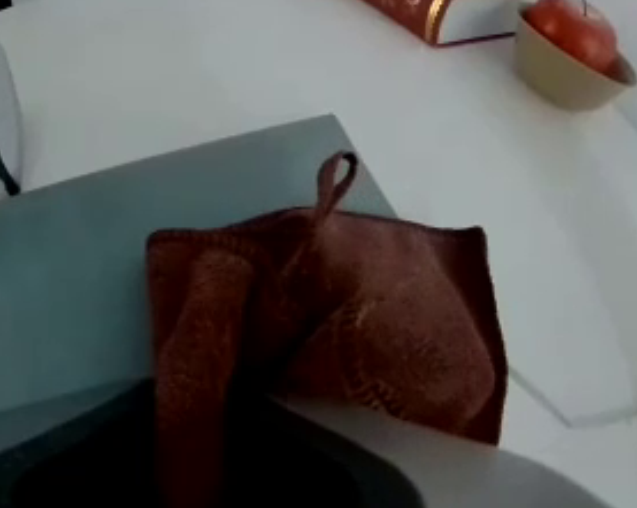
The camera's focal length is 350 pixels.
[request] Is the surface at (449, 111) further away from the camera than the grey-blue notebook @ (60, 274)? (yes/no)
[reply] yes
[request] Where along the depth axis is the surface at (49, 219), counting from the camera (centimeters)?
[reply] 13.3cm
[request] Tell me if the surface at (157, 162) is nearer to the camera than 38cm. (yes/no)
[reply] yes
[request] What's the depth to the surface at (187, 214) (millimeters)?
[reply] 148mm
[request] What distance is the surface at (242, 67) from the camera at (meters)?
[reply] 0.229m
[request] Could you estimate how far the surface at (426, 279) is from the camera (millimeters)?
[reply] 137mm
